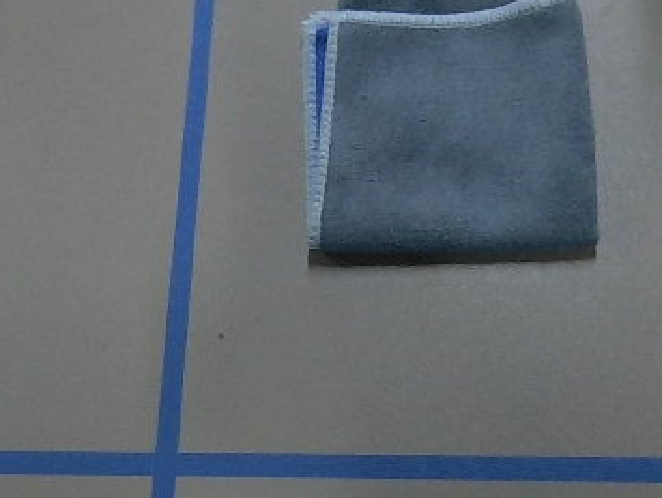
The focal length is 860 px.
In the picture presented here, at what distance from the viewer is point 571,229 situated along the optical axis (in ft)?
1.207

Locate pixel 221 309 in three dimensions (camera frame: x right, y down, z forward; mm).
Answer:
(-49, 27, 386)

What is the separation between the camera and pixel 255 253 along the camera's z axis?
39.3cm

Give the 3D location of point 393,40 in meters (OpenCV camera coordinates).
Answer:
(0.029, -0.096, 0.407)

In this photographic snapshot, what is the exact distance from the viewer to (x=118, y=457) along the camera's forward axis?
1.209ft

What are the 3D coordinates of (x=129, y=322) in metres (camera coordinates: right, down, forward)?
(-0.091, 0.033, 0.390)

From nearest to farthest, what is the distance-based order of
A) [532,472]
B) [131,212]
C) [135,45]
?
[532,472] < [131,212] < [135,45]

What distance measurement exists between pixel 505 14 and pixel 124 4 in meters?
0.191

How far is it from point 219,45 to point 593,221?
7.83 inches

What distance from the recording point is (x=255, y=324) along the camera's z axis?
381 millimetres

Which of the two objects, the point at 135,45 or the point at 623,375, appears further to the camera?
the point at 135,45

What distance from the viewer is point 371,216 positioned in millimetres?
378

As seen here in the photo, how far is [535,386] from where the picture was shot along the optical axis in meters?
0.356

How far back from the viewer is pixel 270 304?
0.384 meters

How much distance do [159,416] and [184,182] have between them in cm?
11.1

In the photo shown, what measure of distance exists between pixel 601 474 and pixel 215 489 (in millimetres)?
158

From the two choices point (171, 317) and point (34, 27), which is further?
point (34, 27)

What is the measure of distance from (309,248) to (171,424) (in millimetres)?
99

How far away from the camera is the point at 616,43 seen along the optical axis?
0.406m

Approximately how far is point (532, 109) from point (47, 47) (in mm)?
243

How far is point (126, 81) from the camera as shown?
1.422 feet

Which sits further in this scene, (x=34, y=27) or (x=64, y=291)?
(x=34, y=27)

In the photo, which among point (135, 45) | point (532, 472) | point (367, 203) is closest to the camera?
point (532, 472)
